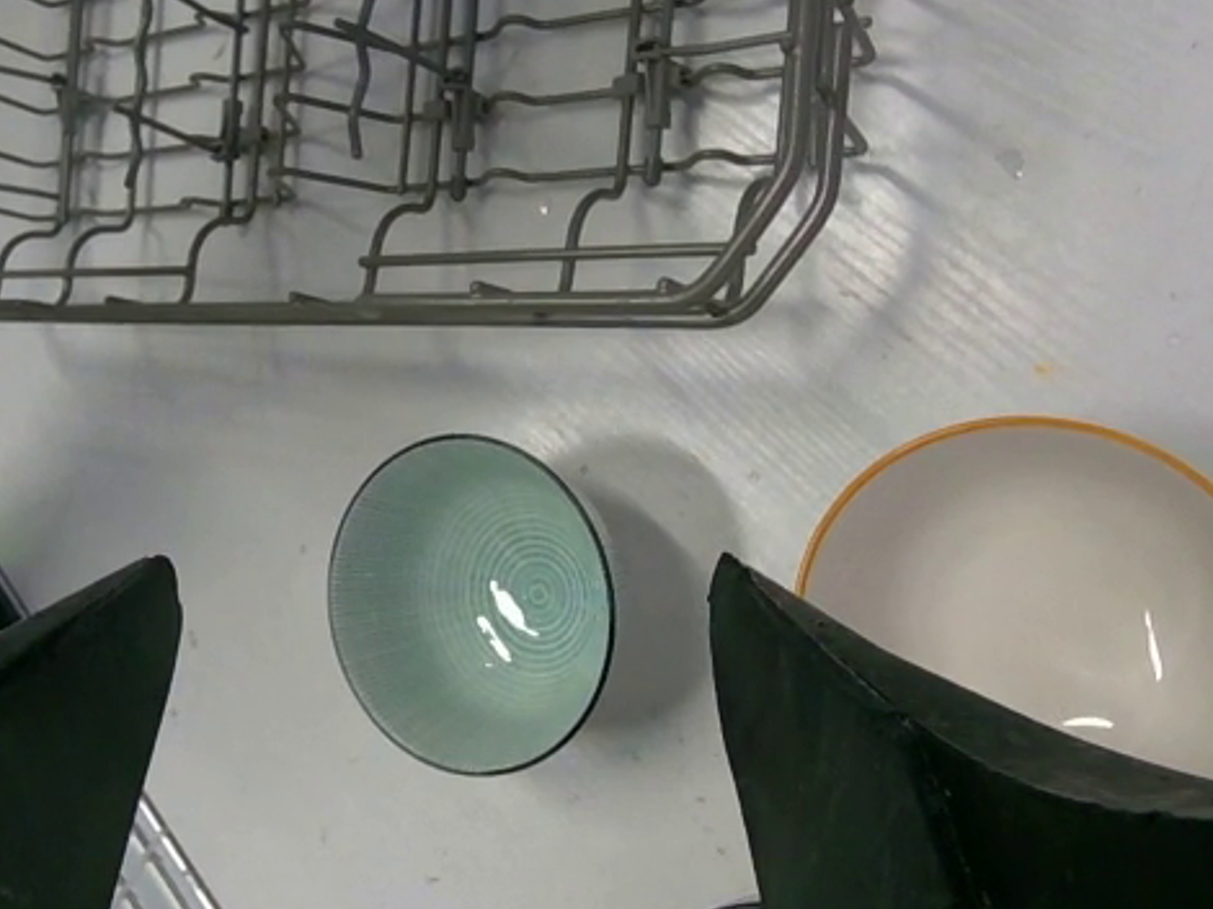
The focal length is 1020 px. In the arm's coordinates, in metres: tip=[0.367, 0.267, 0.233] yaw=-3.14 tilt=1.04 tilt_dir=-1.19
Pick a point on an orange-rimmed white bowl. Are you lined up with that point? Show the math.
Orange-rimmed white bowl: at (1049, 561)
Where the gripper would land if lowered vertically: (825, 546)
Gap right in the picture ≈ 0.065 m
Gap up in the picture ≈ -0.003 m
Picture right, in the arm's axes = (cos(yaw), sin(yaw)) = (cos(-3.14), sin(-3.14)) = (-1.000, -0.002)
Picture up, in the arm's axes = (-sin(yaw), cos(yaw)) = (0.002, -1.000)
Move = gap right × picture right + gap up × picture up = 0.065 × (-1.000, -0.002) + (-0.003) × (0.002, -1.000) = (-0.065, 0.003) m
Goal = tip + move = (0.367, 0.267) + (-0.065, 0.003) = (0.302, 0.270) m
Length of the move = √((-0.065)² + 0.003²) = 0.065 m
Lined up (within 0.02 m)? 0.065 ≥ 0.02, so no
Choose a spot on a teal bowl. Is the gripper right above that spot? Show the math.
Teal bowl: at (468, 569)
Where the gripper would land if lowered vertically: (825, 546)
Gap right in the picture ≈ -0.127 m
Gap up in the picture ≈ -0.010 m
Picture right, in the arm's axes = (cos(yaw), sin(yaw)) = (cos(-3.14), sin(-3.14)) = (-1.000, -0.002)
Picture up, in the arm's axes = (-sin(yaw), cos(yaw)) = (0.002, -1.000)
Move = gap right × picture right + gap up × picture up = -0.127 × (-1.000, -0.002) + (-0.010) × (0.002, -1.000) = (0.127, 0.010) m
Goal = tip + move = (0.367, 0.267) + (0.127, 0.010) = (0.494, 0.277) m
Length of the move = √(0.127² + 0.010²) = 0.127 m
Lined up (within 0.02 m)? 0.127 ≥ 0.02, so no
